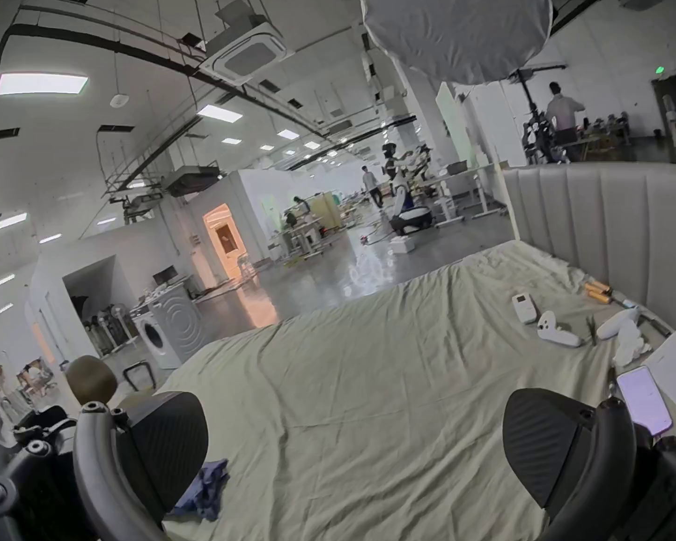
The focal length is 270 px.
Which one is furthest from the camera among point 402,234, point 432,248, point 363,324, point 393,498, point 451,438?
point 402,234

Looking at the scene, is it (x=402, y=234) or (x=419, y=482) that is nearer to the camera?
(x=419, y=482)

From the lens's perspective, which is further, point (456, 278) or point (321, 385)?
point (456, 278)

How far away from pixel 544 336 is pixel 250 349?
1.18 m

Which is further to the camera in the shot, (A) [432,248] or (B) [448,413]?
(A) [432,248]

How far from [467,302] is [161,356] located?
3.17 m

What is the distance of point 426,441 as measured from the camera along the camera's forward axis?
44.0 centimetres

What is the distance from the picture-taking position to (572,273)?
0.63 metres

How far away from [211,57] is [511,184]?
3.43 metres

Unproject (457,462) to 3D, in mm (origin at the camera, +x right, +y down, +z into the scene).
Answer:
(208, 348, 365)

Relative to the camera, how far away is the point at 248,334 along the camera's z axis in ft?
4.59

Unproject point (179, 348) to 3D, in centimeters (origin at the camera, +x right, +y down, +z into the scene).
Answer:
(-180.5, 88.1, 259.8)

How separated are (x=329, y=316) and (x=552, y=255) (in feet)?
3.21

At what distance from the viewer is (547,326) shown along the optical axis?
539 mm

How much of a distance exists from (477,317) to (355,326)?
474 mm

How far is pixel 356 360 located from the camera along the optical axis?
0.82m

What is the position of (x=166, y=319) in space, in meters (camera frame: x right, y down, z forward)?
(-1.909, 0.547, 2.551)

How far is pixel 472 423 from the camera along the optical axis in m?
0.43

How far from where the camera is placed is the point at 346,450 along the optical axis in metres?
0.49

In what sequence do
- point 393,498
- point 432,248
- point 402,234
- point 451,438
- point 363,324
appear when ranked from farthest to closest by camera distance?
point 402,234 > point 432,248 > point 363,324 > point 451,438 > point 393,498

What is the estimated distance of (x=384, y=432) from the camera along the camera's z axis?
1.661ft

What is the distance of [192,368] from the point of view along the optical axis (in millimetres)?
1192

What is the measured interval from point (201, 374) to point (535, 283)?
1.45m
